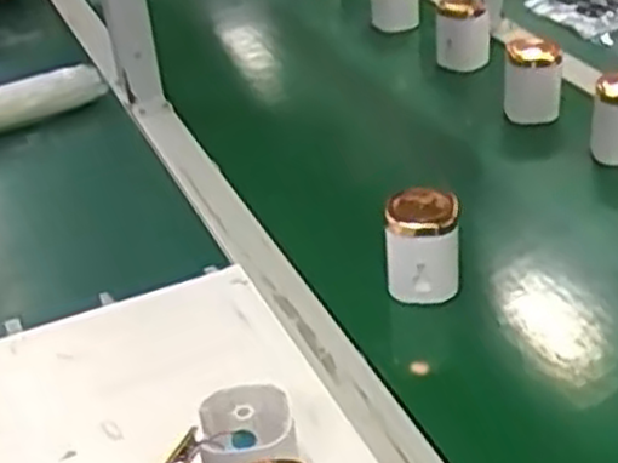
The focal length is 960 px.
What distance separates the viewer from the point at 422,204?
2.388 ft

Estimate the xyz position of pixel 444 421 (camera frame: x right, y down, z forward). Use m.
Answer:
(0.111, 0.156, 0.779)

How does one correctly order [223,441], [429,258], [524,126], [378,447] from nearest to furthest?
1. [223,441]
2. [378,447]
3. [429,258]
4. [524,126]

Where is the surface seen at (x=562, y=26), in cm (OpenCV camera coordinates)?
(31.8, -25.7, 117.6)

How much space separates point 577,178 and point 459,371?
0.794ft

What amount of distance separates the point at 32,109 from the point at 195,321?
403 millimetres

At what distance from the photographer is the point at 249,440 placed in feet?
1.768

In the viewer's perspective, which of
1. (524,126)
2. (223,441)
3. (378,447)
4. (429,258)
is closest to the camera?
(223,441)

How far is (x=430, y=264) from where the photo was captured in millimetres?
719

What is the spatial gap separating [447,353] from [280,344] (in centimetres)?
14.2

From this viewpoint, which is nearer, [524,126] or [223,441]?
[223,441]

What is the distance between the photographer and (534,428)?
76.4cm

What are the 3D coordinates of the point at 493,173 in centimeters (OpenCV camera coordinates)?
(18.5, -5.7, 94.4)

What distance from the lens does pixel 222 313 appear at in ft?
2.443

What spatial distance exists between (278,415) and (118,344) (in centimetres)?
22.1

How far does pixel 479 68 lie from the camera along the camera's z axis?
109.3cm

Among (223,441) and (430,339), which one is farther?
(430,339)

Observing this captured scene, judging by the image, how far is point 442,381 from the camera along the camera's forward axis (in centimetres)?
76.9

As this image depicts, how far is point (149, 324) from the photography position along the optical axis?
0.745 meters

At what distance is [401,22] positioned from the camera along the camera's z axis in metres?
1.215

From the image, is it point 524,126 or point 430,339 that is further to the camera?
point 524,126

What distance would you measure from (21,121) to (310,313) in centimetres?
45.6
